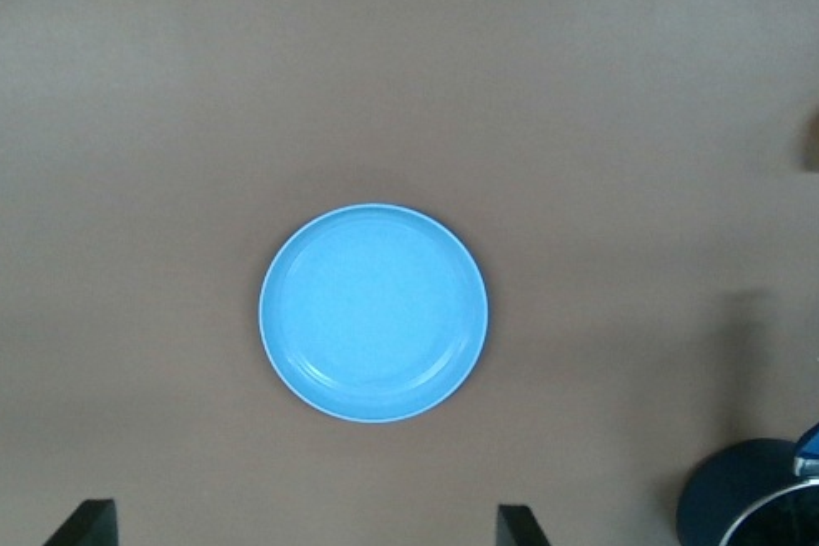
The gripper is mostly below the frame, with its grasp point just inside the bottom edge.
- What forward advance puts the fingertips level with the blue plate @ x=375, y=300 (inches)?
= 16.0
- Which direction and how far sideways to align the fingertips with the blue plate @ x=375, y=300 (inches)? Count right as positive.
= +1.3
